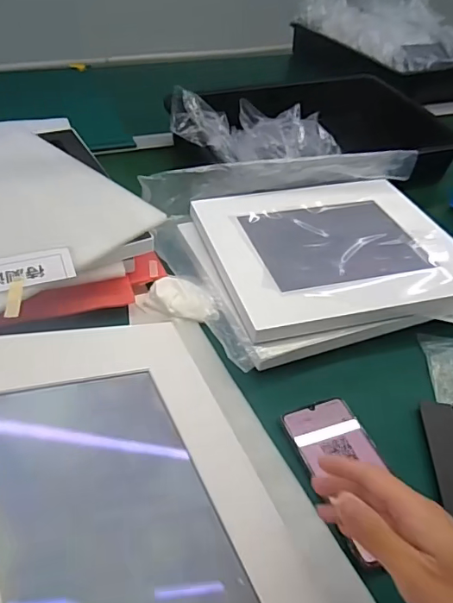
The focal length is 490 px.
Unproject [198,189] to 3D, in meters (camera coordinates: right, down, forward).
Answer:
(-0.040, -0.151, 0.661)

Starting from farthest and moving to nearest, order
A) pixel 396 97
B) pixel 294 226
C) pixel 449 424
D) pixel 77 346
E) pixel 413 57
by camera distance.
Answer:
pixel 413 57
pixel 396 97
pixel 294 226
pixel 449 424
pixel 77 346

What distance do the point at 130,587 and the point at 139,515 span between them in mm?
42

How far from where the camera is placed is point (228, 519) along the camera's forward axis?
1.188ft

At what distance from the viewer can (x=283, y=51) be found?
4.481ft

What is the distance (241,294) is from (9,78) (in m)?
0.863

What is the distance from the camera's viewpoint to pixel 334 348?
0.537 m

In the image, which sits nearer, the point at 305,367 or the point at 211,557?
the point at 211,557

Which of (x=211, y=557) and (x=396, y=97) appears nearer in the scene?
(x=211, y=557)

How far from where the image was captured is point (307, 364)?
53.9 centimetres

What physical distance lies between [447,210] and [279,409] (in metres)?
0.512

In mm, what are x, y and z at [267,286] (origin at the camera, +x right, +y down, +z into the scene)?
(43, -17, 557)

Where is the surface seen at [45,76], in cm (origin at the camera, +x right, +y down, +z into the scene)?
(-41.5, -51.5, 109.2)

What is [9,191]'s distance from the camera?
60.2 cm

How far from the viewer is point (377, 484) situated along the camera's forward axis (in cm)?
33.2

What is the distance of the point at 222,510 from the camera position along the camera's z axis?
0.365m

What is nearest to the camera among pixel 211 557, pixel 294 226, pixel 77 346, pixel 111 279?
pixel 211 557

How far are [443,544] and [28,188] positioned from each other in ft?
1.862

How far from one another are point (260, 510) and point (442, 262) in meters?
0.393

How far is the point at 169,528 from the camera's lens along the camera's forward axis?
1.084ft

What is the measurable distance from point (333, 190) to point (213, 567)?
538 mm

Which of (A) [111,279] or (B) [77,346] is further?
(A) [111,279]

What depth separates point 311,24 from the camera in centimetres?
121.2
